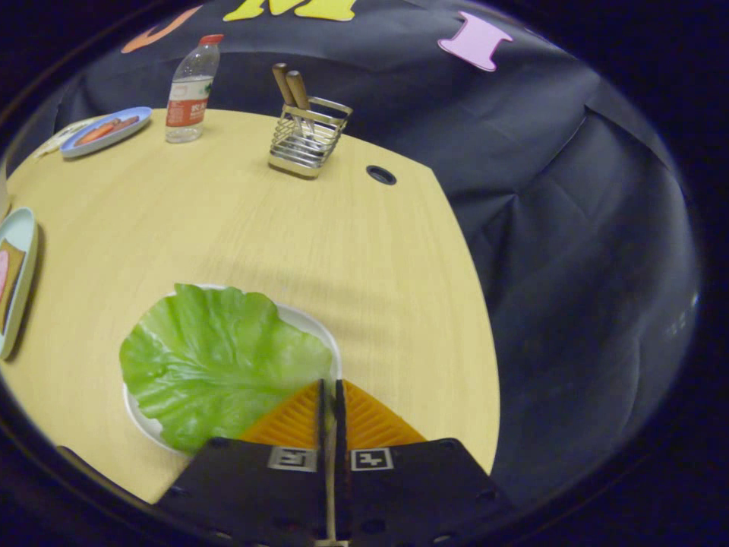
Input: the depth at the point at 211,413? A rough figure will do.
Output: ~0.09 metres.
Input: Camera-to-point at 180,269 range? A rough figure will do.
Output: ~0.15 metres.
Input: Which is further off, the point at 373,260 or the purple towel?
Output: I can't tell, because I don't see any purple towel.
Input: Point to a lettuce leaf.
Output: 216,361
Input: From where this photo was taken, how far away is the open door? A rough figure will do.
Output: I don't see any open door in this image.
